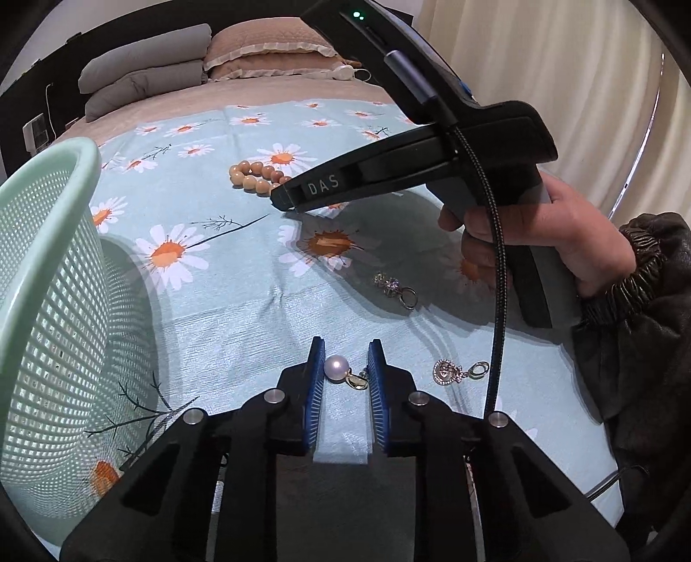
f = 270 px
camera depth of pixel (262, 380) (cm) = 10.2
pixel (515, 89) distance to camera (cm) = 76.4
distance pixel (314, 391) to pixel (204, 183) (cm) = 19.0
pixel (314, 391) depth estimate (cm) = 8.6
pixel (204, 183) z distance from camera (cm) = 18.9
distance pixel (515, 89) to pixel (402, 388) (cm) = 133.9
further back: pixel (179, 273) or pixel (164, 352) = pixel (179, 273)
pixel (402, 388) depth (from camera) (cm) = 8.5
